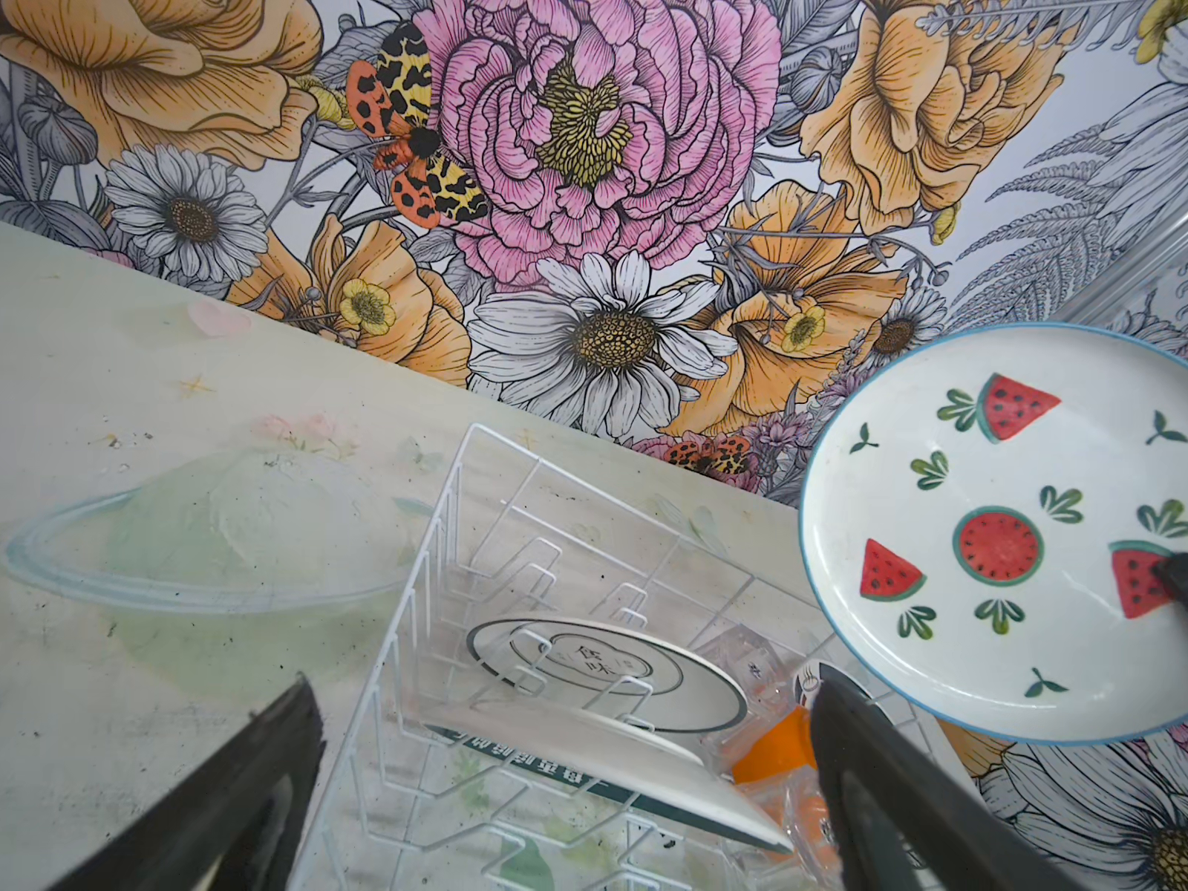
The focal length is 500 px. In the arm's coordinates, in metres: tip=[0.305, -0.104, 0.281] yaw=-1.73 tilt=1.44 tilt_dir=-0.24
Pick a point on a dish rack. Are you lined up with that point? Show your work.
Dish rack: at (435, 811)
Spot straight below the gripper: below the picture
Offset right in the picture ≈ 0.061 m
Offset up in the picture ≈ 0.077 m
Picture right, in the arm's axes = (cos(yaw), sin(yaw)) = (cos(-1.73), sin(-1.73)) = (-0.159, -0.987)
Picture up, in the arm's axes = (-sin(yaw), cos(yaw)) = (0.987, -0.159)
Move = offset right × picture right + offset up × picture up = 0.061 × (-0.159, -0.987) + 0.077 × (0.987, -0.159) = (0.066, -0.072) m
New position = tip + move = (0.305, -0.104) + (0.066, -0.072) = (0.371, -0.176) m
Length of the move = √(0.066² + (-0.072)²) = 0.098 m
Lined up (within 0.02 m)? 0.098 ≥ 0.02, so no
